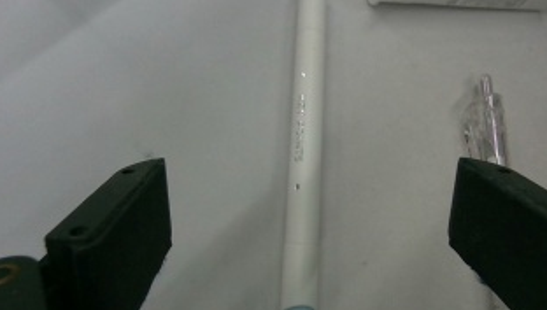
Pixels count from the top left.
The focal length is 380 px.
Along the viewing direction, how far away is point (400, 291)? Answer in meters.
0.141 m
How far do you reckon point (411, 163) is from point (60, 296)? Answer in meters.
0.133 m
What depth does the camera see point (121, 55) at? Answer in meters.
0.169 m
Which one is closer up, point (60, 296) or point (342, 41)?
Point (60, 296)
